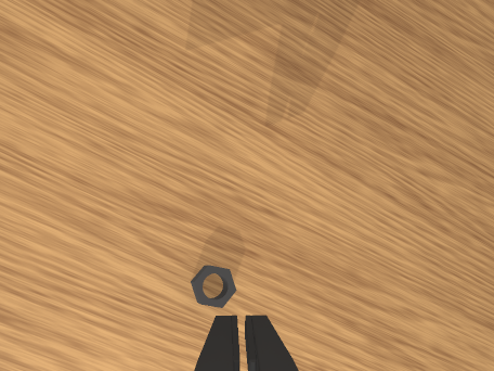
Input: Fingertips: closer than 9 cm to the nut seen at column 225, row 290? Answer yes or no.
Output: Yes
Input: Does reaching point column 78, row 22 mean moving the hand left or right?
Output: I'd say left.
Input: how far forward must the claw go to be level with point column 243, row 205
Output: Around 7.4 cm to go.
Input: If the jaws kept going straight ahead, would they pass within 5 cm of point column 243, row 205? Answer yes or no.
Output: Yes
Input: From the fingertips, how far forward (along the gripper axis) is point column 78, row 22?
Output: Close to 9.8 cm.
